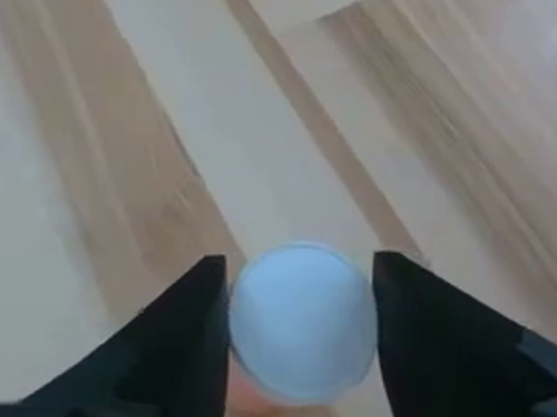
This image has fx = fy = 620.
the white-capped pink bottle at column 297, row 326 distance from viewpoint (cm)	10.4
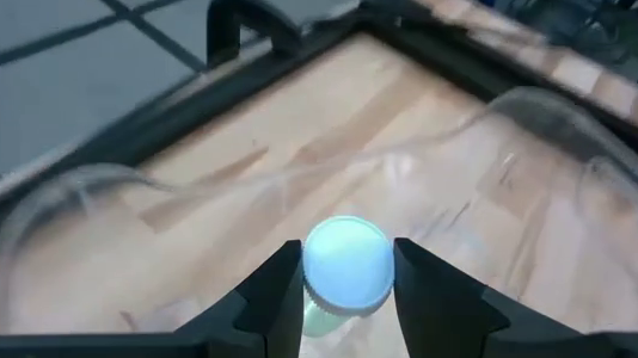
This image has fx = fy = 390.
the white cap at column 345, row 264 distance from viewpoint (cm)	10.5
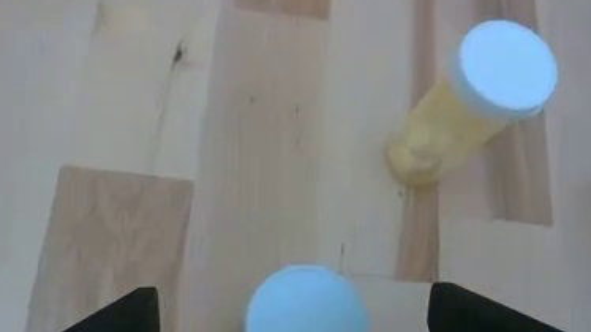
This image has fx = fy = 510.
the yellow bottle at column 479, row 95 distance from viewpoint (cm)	14.0
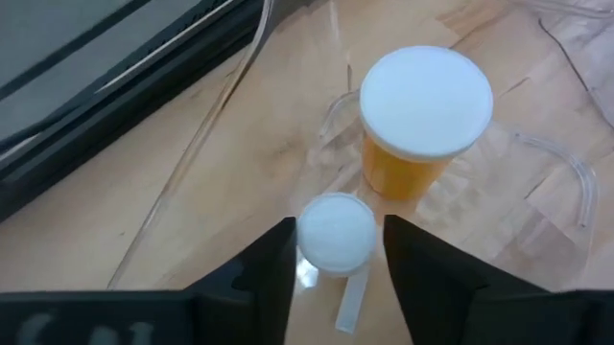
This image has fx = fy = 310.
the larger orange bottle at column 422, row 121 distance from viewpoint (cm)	11.0
